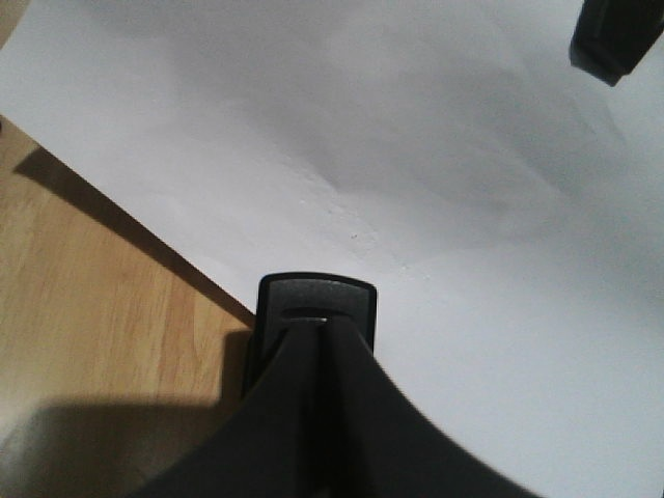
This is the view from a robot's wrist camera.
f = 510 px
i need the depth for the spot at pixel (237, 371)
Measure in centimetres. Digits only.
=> 20.0
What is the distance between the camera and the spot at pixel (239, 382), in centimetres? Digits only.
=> 19.8
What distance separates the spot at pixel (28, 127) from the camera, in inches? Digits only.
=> 9.1
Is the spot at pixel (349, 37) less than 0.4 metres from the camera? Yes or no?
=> yes
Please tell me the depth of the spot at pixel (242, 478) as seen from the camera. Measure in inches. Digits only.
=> 2.4
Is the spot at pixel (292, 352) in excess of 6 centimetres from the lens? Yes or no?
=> yes
